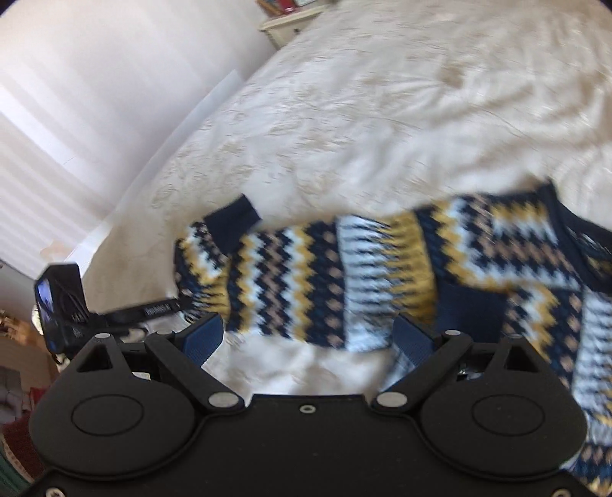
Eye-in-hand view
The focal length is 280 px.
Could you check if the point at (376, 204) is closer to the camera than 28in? yes
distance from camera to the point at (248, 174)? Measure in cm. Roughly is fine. 40cm
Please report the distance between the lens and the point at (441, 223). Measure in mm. 254mm
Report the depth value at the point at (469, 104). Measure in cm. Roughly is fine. 30cm
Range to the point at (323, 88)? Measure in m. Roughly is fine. 0.45m
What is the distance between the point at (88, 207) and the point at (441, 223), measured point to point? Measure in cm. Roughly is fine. 134cm
